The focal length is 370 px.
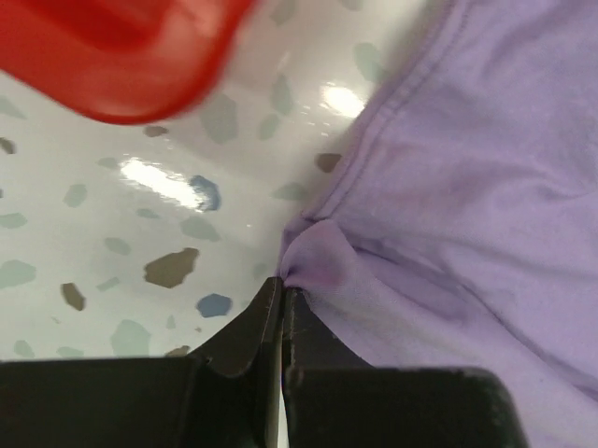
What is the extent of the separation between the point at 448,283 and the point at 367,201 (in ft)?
0.184

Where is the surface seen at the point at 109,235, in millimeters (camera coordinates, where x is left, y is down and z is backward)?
(82, 4, -152)

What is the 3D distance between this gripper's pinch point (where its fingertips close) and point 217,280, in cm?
3.3

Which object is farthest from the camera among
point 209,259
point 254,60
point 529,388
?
point 529,388

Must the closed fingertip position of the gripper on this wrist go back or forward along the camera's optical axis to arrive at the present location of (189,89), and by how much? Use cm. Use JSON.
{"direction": "back", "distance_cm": 8.1}

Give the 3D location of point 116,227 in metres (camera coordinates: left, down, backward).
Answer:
(0.079, 0.000, -0.152)

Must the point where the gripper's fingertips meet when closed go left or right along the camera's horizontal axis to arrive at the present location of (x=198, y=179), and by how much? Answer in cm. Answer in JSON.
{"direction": "left", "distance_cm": 3.5}

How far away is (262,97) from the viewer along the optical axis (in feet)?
0.465

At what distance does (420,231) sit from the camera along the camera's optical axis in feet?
0.520

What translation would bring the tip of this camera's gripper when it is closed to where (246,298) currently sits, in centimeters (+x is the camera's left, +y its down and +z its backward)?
(1.8, 0.8, -1.6)

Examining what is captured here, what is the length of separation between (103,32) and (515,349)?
20.1cm

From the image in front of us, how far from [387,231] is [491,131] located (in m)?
0.060

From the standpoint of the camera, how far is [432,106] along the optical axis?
0.147 m

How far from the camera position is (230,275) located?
0.161 metres

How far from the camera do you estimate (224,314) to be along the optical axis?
0.543 feet

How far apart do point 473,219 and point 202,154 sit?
11.7cm

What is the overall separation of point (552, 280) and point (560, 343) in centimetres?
3.5

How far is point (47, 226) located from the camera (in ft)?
0.491

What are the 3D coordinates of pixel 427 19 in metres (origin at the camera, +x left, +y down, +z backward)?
(-0.047, -0.079, -0.138)

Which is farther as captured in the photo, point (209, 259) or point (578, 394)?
point (578, 394)

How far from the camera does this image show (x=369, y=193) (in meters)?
0.154

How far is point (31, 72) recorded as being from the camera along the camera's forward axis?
0.214 ft

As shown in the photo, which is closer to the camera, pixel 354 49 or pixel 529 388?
pixel 354 49

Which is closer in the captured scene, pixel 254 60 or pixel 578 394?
pixel 254 60

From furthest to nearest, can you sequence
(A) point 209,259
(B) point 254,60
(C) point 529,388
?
(C) point 529,388, (A) point 209,259, (B) point 254,60

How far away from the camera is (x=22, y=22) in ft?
0.207
